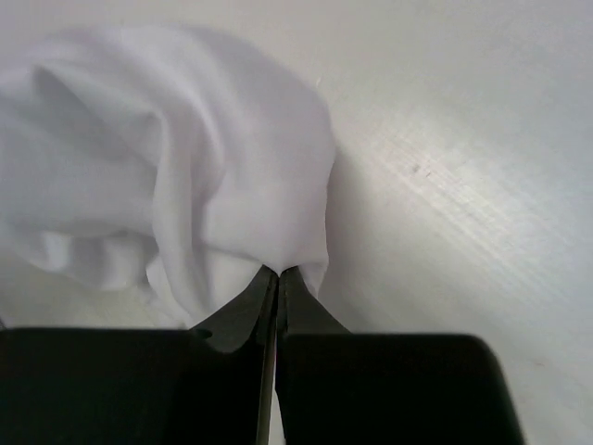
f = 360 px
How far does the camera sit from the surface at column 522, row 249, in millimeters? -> ~195 mm
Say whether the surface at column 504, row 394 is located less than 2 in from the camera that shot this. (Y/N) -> Y
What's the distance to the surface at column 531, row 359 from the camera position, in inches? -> ~7.6 in
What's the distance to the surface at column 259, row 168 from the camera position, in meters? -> ~0.149 m
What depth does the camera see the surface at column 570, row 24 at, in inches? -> ~7.5 in
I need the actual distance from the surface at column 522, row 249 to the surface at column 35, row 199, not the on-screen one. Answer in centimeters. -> ~24.5 cm
